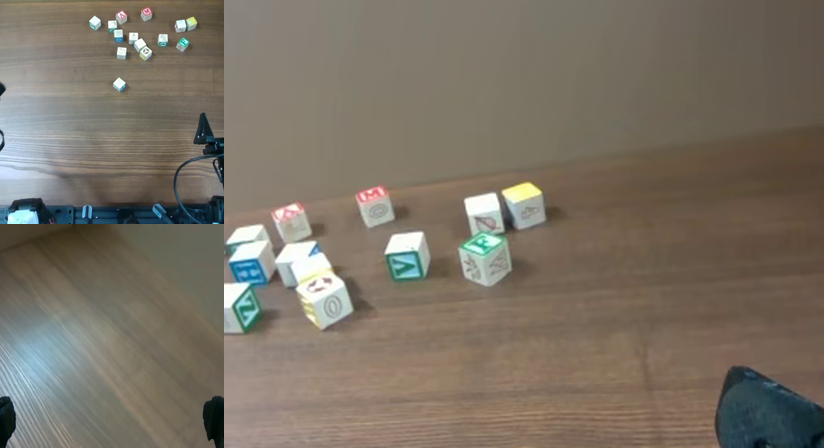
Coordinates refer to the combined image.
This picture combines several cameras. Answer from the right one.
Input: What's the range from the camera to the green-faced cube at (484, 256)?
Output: 42.9cm
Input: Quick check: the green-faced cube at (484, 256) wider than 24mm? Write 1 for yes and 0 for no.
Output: 1
